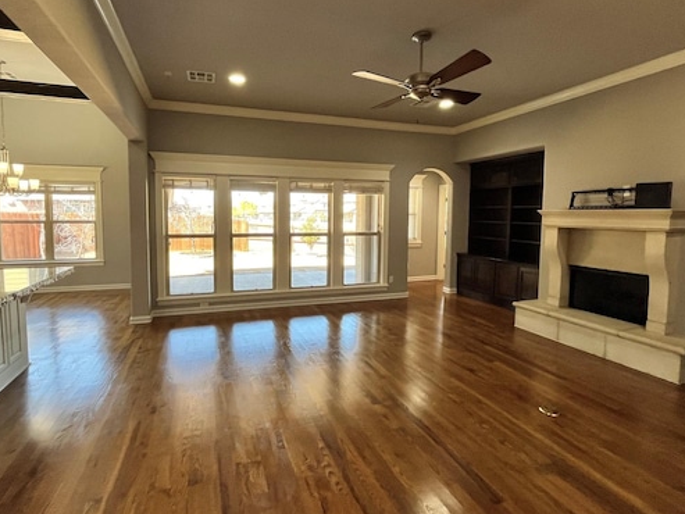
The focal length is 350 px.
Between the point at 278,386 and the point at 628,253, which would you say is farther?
the point at 628,253

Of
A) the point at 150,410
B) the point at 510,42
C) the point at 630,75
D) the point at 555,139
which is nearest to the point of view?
the point at 150,410

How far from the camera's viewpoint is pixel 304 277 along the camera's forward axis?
620 cm

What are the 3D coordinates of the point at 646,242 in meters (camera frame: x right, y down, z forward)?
(3.05, -0.17, 3.84)

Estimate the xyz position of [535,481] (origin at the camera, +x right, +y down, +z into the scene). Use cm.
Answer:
(110, 129, 222)

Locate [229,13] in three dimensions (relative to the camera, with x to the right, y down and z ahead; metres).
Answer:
(-0.94, -2.02, 2.74)

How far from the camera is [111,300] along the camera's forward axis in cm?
612

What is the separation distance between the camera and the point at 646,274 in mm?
4046

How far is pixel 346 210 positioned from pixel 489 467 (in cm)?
462

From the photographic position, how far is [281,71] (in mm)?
3959

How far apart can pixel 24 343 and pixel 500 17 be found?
5.40 m

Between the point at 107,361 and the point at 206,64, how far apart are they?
11.1ft

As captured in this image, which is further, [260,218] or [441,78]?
[260,218]

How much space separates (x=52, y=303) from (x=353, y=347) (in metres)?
5.47

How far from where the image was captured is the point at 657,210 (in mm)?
3683

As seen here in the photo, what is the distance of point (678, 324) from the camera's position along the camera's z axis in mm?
3938

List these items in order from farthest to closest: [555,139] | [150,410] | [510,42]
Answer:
1. [555,139]
2. [510,42]
3. [150,410]

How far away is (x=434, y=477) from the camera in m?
2.19

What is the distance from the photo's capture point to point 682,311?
12.8ft

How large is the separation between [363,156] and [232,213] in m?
2.50

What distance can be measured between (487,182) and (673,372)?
4178 mm

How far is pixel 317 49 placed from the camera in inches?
135
